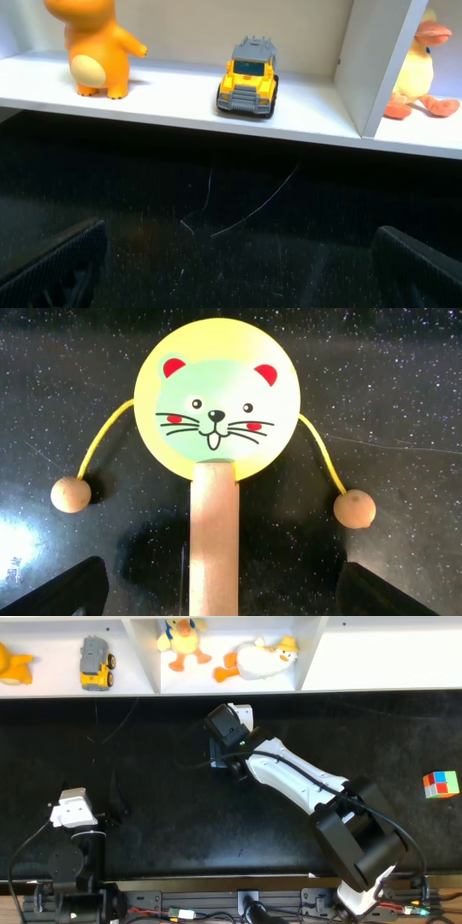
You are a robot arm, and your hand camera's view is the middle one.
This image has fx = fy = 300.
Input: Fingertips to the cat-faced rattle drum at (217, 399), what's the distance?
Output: around 0.054 m
